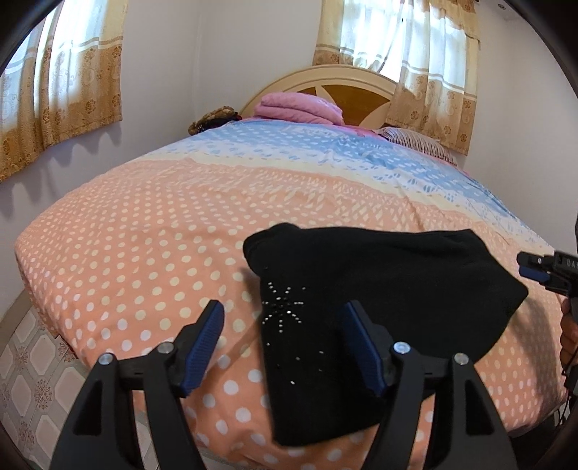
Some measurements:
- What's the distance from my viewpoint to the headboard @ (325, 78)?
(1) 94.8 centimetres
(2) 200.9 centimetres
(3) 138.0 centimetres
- (3) 138.0 centimetres
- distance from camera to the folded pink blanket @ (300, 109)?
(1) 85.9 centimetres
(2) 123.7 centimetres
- (2) 123.7 centimetres
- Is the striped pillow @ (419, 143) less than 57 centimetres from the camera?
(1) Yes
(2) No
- (2) No
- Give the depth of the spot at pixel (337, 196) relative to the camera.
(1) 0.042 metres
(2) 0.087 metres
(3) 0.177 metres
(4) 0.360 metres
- (4) 0.360 metres
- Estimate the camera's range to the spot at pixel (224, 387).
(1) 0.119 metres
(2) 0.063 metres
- (1) 0.119 metres
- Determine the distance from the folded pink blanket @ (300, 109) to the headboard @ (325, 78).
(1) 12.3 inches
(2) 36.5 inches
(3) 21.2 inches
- (3) 21.2 inches
